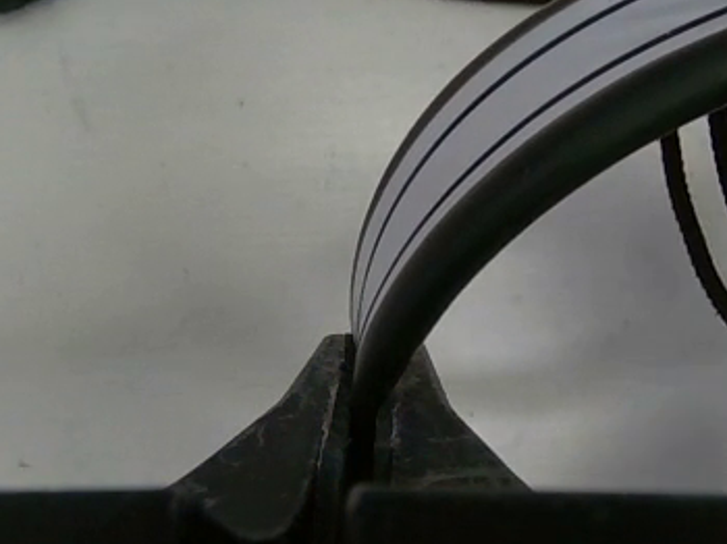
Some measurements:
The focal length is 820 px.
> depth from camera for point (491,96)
Around 11.1 cm
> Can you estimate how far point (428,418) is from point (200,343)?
Around 19.1 cm
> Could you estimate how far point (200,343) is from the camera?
Around 28.2 cm
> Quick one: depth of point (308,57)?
Around 27.9 cm
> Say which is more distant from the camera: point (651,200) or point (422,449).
Point (651,200)
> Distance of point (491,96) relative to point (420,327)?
Around 3.3 cm
